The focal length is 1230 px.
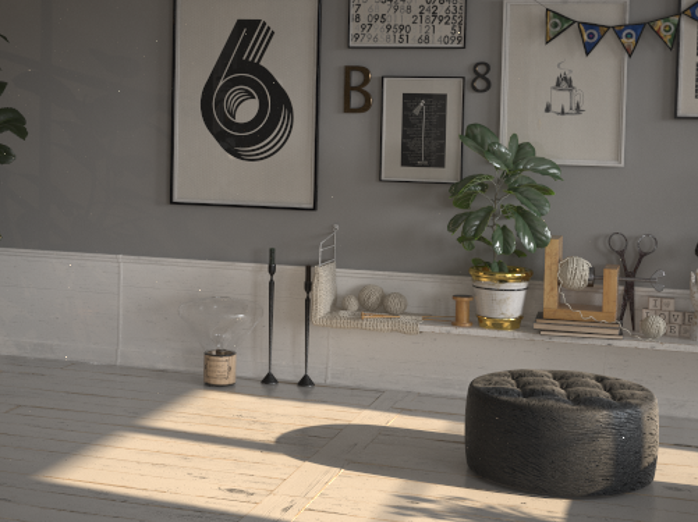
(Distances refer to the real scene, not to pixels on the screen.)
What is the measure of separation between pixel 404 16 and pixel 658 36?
1.21 m

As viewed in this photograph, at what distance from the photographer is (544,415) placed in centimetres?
457

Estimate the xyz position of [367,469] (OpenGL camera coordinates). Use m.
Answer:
(0.07, -0.81, -4.89)

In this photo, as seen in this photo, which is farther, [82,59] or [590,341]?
[82,59]

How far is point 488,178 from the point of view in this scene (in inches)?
224

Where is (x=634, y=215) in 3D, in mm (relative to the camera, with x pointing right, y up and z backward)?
(1345, 222, -5904)

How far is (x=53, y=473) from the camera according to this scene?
4673 millimetres

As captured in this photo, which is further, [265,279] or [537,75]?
[265,279]

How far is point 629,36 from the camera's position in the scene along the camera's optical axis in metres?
5.77

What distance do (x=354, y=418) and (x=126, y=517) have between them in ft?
5.45

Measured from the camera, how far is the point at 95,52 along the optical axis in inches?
258

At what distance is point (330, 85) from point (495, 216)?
110 centimetres

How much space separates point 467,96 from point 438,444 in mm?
1759

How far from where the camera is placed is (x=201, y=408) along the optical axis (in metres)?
5.76

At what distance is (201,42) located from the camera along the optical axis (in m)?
6.35

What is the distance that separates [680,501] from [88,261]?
3442 millimetres

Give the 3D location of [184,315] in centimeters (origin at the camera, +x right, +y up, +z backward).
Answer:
(-81, -27, -610)

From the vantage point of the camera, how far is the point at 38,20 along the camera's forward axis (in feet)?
21.7

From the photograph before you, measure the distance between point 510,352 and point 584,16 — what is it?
167 cm

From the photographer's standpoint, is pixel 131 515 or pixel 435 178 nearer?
pixel 131 515

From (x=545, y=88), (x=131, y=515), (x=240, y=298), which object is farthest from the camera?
(x=240, y=298)

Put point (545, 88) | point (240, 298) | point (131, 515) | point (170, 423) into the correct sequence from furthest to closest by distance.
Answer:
1. point (240, 298)
2. point (545, 88)
3. point (170, 423)
4. point (131, 515)

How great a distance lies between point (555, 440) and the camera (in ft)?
14.9
